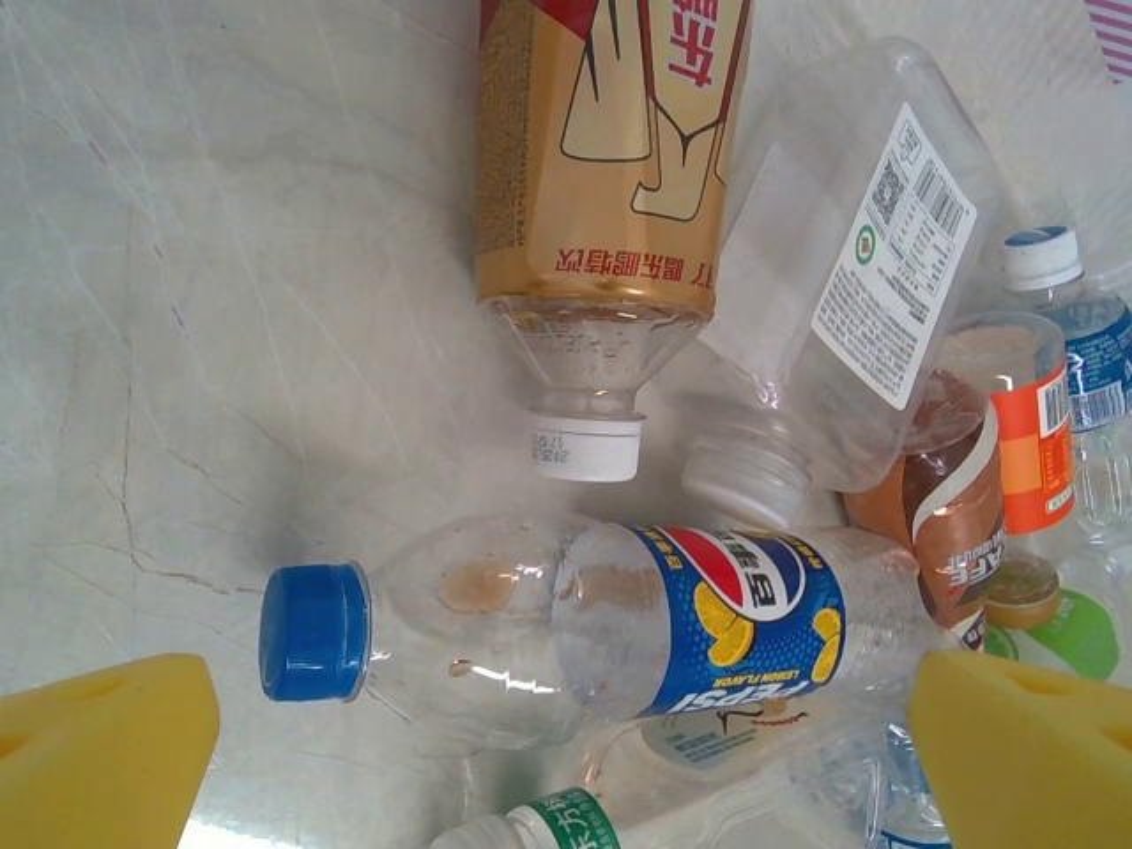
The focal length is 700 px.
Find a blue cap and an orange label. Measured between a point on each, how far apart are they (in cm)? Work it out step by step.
Blue cap: pixel (315, 605), depth: about 15.1 cm
Orange label: pixel (1035, 441), depth: about 28.6 cm
Difference in the image plane: about 25.4 cm
Depth difference = 28.6 - 15.1 = 13.5 cm
Total distance = sqrt(difference in the image plane^2 + depth difference^2) = sqrt(25.4^2 + 13.5^2) = 28.8 cm
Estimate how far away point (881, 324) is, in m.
0.234
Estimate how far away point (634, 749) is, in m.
0.260
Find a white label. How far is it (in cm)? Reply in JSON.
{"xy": [894, 273], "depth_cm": 23.4}
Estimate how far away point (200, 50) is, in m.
0.164
